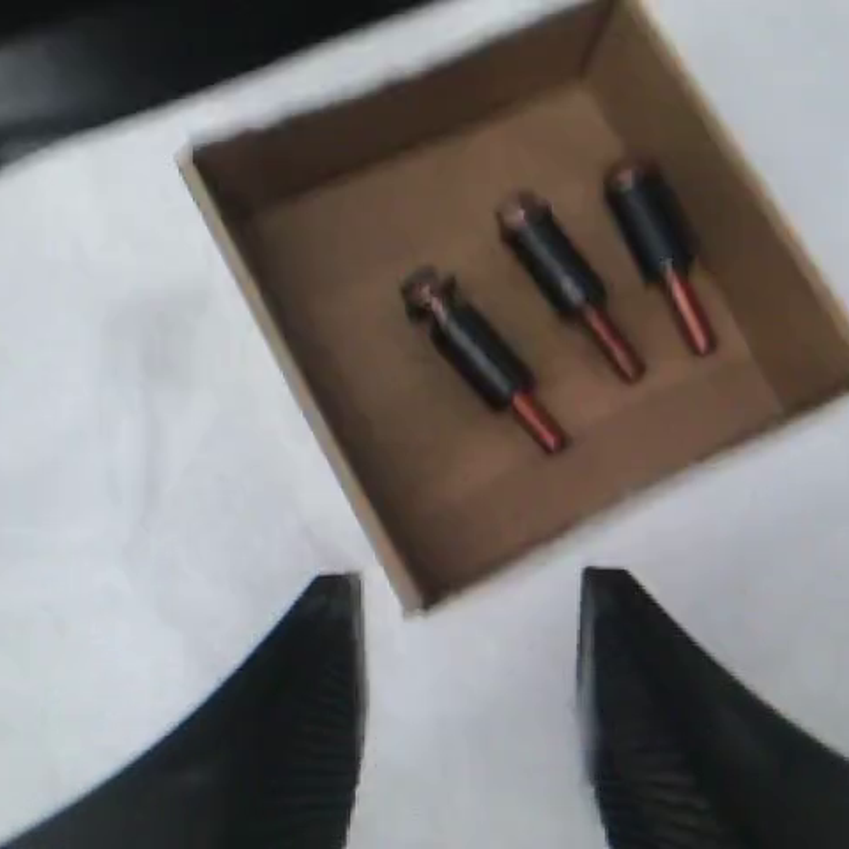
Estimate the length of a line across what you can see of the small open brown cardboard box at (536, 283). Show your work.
True span ~ 16.5 cm
Endpoints: (426, 71), (643, 490)
Span in the image = sqrt((643 - 426)**2 + (490 - 71)**2) = 472 px
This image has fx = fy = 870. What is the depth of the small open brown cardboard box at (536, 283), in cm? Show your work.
Distance from the camera = focal length * true span / span in the image = 870 * 16.5 / 472 = 30.4 cm
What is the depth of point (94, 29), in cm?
33.5
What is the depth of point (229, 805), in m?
0.066
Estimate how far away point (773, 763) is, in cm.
7.1
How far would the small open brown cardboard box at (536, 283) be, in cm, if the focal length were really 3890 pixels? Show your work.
Distance from the camera = focal length * true span / span in the image = 3890 * 16.5 / 472 = 136.0 cm
